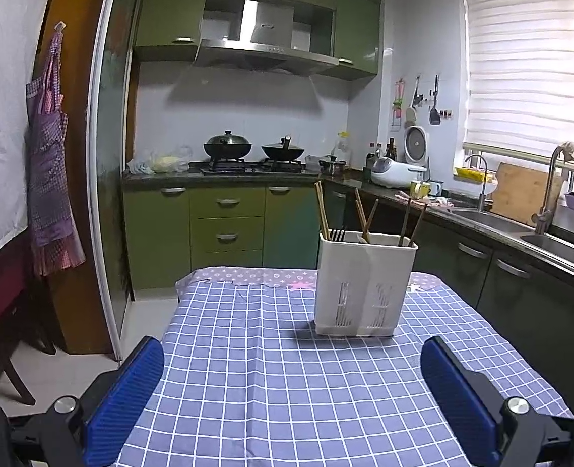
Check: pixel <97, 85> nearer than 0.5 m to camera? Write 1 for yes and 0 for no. 0
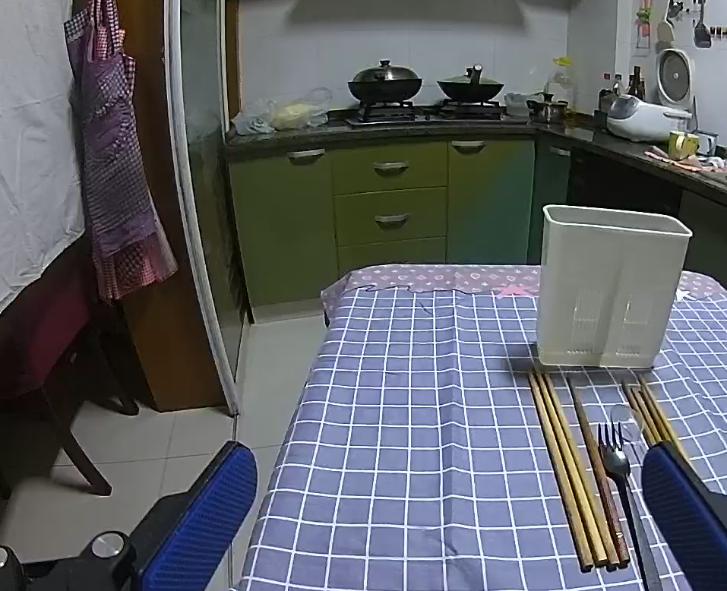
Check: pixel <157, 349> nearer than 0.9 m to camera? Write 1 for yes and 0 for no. 0
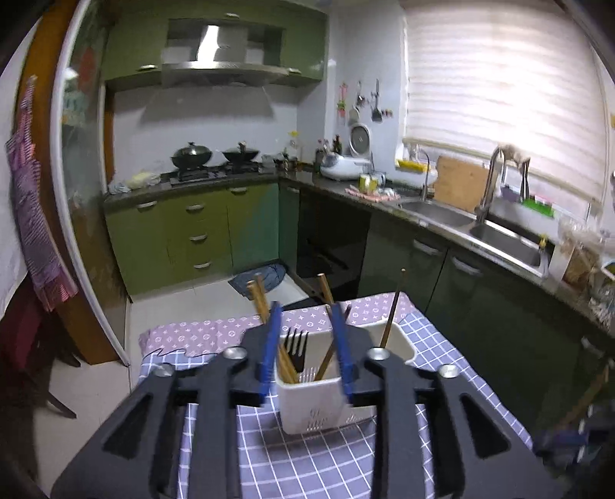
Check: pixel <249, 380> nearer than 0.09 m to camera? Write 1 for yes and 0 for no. 1
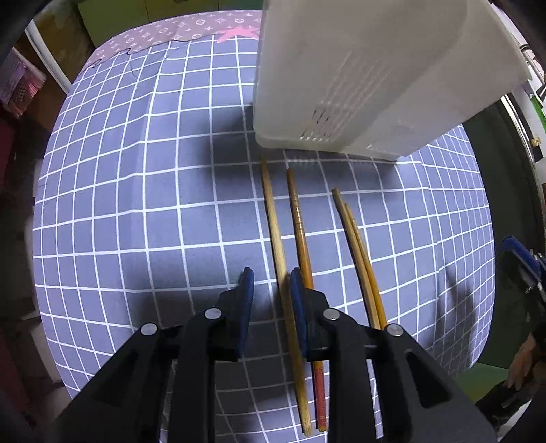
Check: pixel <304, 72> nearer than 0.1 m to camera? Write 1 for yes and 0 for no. 1
